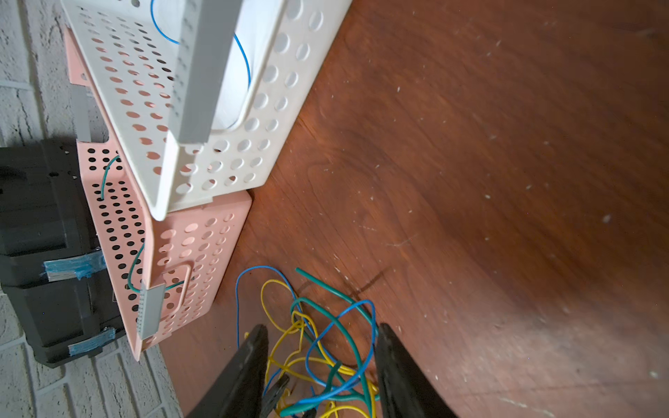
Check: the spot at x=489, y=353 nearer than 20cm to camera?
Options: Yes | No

Yes

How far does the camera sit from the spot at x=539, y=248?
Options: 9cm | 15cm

9cm

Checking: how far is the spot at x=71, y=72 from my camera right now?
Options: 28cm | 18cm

28cm

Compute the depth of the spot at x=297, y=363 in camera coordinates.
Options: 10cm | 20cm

20cm

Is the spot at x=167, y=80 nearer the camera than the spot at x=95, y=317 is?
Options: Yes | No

Yes

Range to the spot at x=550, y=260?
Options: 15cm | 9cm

9cm

